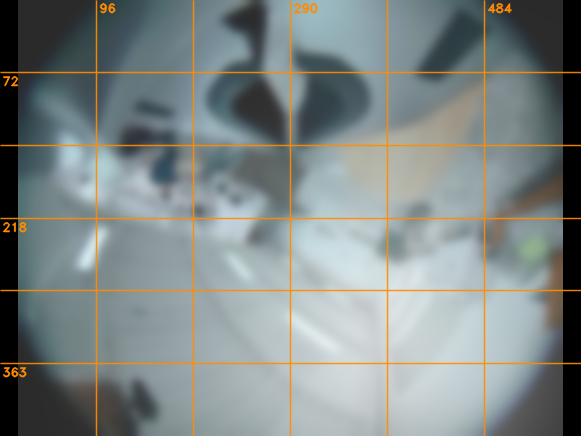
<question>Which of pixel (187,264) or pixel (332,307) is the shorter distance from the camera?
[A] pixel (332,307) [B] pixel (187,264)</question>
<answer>B</answer>
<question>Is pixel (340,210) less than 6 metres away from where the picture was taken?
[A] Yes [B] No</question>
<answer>A</answer>
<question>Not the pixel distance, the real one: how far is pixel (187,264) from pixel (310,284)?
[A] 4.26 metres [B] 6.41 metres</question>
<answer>A</answer>
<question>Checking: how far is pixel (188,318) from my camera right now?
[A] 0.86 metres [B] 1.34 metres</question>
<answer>B</answer>
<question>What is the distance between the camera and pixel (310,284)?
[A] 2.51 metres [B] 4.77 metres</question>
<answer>B</answer>
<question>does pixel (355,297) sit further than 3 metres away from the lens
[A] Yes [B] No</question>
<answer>A</answer>
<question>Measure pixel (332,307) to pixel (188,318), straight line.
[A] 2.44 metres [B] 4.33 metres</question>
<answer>B</answer>
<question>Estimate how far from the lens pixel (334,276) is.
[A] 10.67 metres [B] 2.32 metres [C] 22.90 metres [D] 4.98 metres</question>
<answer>D</answer>
